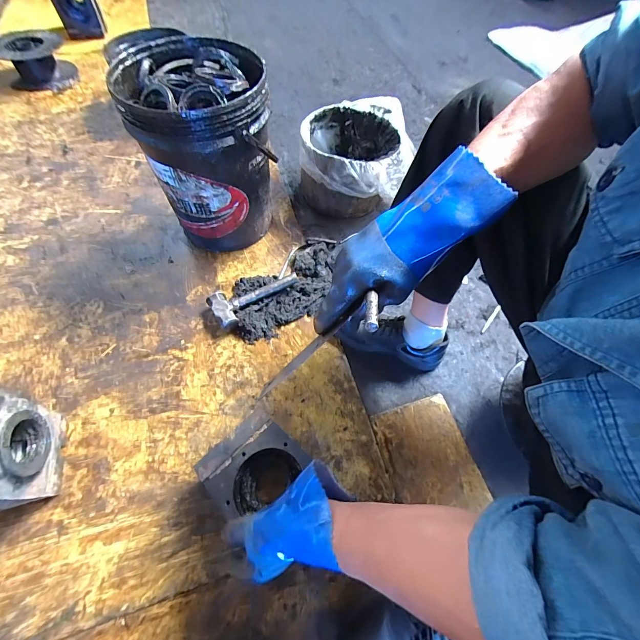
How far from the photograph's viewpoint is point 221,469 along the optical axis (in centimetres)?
53.9

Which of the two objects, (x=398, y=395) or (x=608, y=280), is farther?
(x=398, y=395)

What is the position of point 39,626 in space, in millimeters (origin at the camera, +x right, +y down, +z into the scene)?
(-446, 489, 487)

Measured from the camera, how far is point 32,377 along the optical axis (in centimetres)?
68.2

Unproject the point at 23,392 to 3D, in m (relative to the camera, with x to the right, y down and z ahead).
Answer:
(-0.645, 0.157, 0.665)

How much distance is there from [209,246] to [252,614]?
80.2 cm

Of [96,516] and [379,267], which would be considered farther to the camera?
[96,516]

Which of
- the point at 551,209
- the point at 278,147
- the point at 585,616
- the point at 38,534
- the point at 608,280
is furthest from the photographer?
the point at 278,147

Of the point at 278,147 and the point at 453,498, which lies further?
the point at 278,147

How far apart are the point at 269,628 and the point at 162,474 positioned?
323 mm

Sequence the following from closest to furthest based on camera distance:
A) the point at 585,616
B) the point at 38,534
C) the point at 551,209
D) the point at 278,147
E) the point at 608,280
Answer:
1. the point at 585,616
2. the point at 608,280
3. the point at 551,209
4. the point at 38,534
5. the point at 278,147

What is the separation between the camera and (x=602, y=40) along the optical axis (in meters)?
0.293

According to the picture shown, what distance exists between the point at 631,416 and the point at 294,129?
1.412 meters

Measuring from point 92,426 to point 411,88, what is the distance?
189.9 centimetres

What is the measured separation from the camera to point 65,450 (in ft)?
2.008

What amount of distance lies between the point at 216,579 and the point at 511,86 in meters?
0.866

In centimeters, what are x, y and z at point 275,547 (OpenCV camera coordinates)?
(-5.6, 28.7, 38.5)

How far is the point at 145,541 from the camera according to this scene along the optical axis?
548 mm

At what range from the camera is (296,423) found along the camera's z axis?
65.8 centimetres

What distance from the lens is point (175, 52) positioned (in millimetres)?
700

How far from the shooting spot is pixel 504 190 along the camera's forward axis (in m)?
0.279

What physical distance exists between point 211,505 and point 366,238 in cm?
56.8

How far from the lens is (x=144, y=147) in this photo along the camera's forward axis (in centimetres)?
62.0
